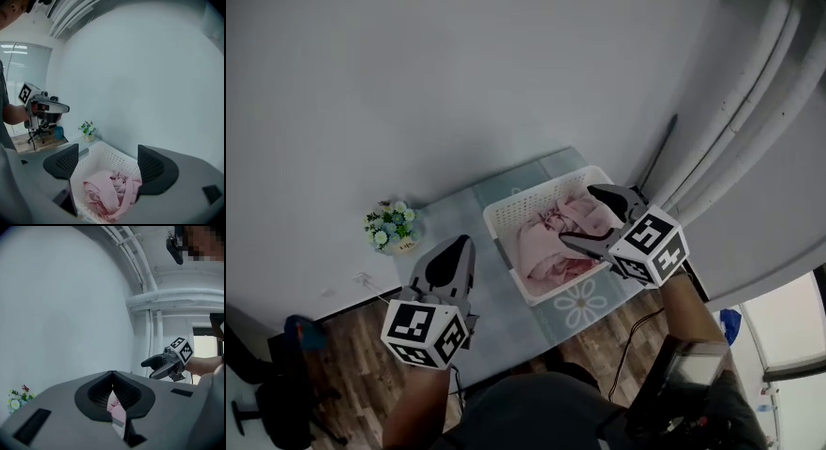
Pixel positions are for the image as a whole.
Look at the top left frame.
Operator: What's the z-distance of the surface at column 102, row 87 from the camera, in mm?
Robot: 598 mm
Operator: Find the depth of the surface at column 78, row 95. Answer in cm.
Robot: 75.9 cm
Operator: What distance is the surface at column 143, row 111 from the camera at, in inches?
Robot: 17.6 in
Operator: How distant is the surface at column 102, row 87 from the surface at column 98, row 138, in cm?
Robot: 52.2 cm
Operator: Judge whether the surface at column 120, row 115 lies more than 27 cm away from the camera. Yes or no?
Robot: Yes
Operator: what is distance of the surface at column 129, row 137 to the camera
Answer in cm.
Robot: 51.6 cm
